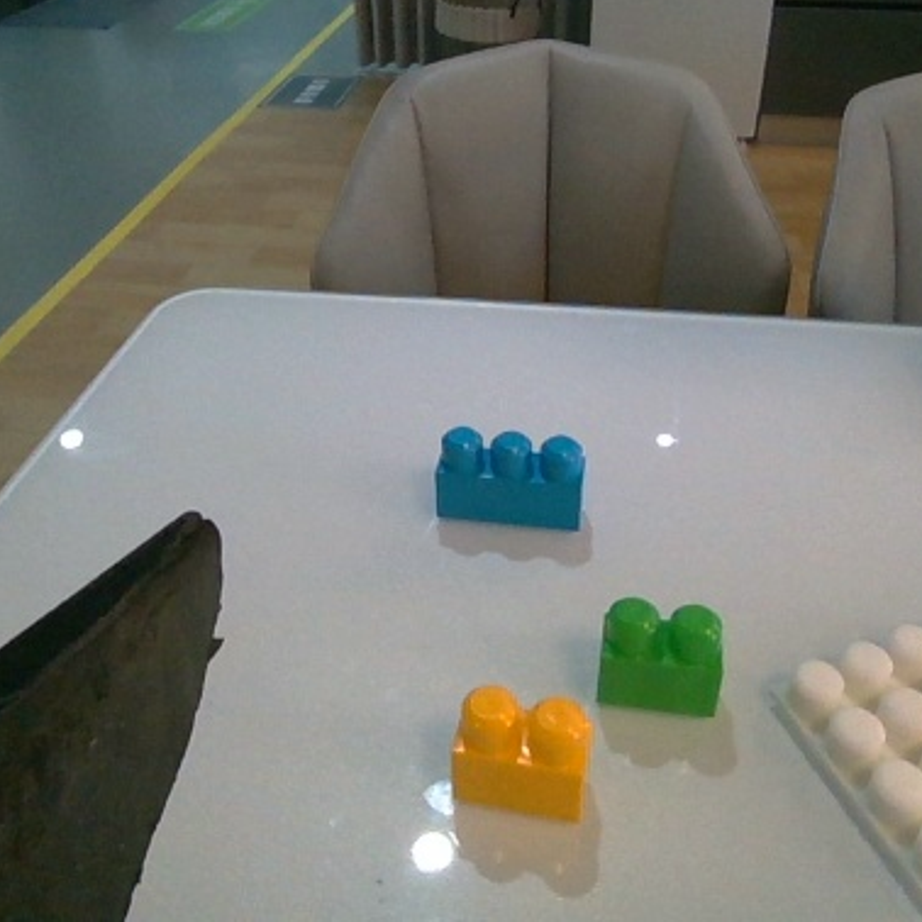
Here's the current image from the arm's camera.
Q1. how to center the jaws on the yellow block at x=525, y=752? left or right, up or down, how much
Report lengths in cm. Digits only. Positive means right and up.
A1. (-0.8, -31.7)

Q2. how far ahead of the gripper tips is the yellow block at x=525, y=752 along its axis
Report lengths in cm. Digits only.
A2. 21.9

